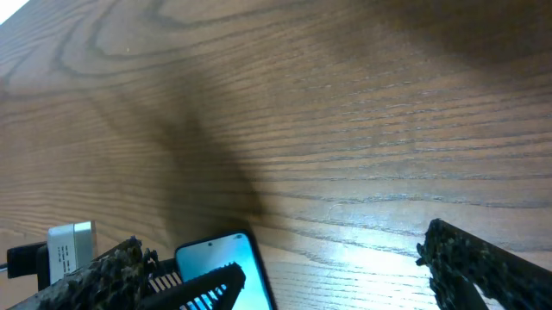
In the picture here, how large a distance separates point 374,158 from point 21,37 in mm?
527

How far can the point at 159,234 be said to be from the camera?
31.5 centimetres

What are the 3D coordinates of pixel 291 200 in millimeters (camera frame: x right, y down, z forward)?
(14, 38, 229)

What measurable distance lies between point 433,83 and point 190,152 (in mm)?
214

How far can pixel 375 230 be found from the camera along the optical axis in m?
0.199

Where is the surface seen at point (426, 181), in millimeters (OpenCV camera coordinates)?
(99, 18, 180)

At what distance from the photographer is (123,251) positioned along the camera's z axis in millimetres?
87

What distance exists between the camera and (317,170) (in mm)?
215

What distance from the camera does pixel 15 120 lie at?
0.459 meters

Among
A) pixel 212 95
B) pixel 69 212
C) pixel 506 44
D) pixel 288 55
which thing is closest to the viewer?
pixel 506 44

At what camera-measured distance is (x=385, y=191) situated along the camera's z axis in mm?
193

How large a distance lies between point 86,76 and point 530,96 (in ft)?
1.398

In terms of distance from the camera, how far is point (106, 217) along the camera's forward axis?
362 millimetres

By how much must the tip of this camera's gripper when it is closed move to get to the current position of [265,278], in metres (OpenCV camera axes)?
(-0.007, 0.078, 0.156)

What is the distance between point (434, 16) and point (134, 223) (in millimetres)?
355

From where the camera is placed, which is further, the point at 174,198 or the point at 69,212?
the point at 69,212

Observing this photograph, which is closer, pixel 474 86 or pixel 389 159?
pixel 474 86

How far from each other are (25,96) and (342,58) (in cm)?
49.5

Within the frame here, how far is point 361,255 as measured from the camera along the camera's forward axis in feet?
0.678

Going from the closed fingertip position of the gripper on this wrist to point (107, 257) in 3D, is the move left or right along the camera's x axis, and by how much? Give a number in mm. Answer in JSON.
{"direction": "left", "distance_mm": 47}

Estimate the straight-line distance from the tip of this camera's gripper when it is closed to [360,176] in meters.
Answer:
0.124

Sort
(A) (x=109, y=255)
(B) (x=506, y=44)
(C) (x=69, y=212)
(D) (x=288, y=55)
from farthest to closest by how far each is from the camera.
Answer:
(C) (x=69, y=212) → (D) (x=288, y=55) → (B) (x=506, y=44) → (A) (x=109, y=255)

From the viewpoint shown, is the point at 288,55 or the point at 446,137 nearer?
the point at 446,137

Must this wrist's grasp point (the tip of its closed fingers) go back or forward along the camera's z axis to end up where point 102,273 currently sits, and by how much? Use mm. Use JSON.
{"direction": "back", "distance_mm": 19}

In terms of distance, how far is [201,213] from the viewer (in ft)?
0.915

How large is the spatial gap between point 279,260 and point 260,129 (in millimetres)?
114

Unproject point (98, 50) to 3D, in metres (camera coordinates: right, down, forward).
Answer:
(-0.207, -0.122, 0.328)
